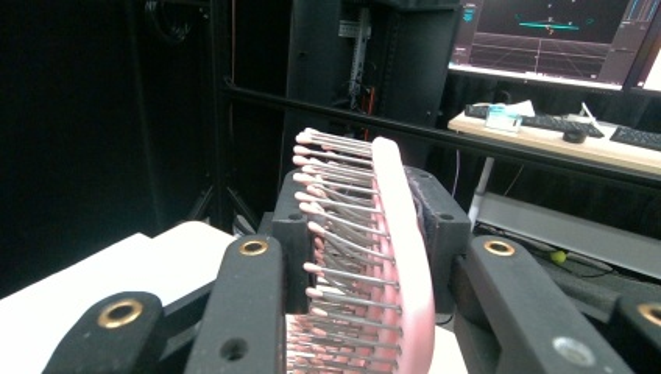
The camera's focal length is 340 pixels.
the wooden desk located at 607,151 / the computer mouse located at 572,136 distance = 9 cm
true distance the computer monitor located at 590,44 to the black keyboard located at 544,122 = 32 cm
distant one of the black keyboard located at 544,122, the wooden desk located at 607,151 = the black keyboard
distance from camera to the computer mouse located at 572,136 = 98 cm
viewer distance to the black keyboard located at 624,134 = 110 cm
